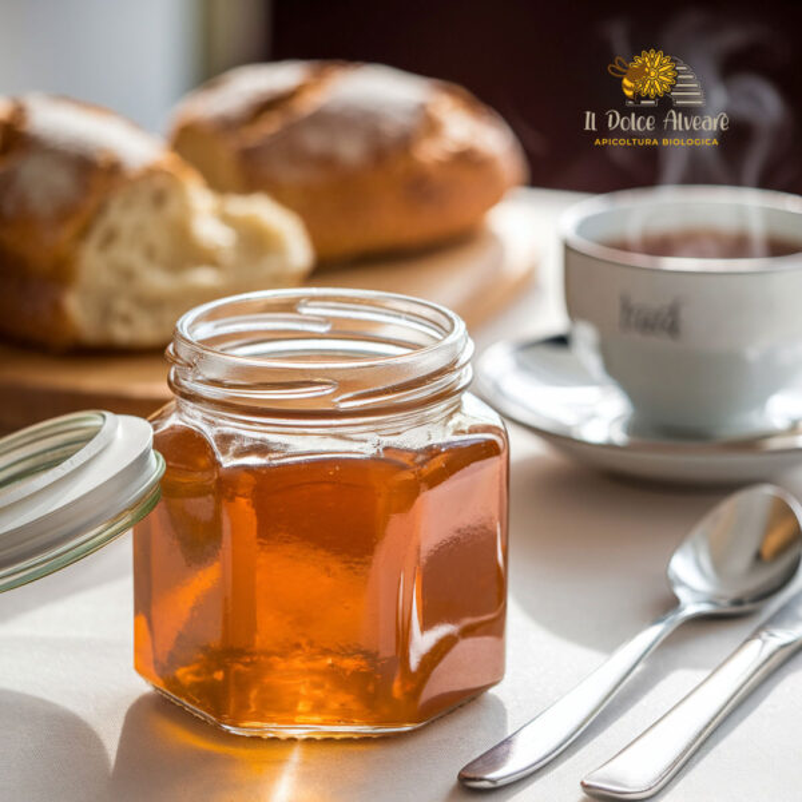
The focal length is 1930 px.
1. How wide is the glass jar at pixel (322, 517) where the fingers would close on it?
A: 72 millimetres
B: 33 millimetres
A
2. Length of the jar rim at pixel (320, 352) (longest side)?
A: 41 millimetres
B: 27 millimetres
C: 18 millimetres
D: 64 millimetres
D
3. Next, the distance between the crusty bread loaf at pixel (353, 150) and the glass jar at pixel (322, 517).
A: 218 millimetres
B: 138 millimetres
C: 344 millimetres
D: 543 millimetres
C
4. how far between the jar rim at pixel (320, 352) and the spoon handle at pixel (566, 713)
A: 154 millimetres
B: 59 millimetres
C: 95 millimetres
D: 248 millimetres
C
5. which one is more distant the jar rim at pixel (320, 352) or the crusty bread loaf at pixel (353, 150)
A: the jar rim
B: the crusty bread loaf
B
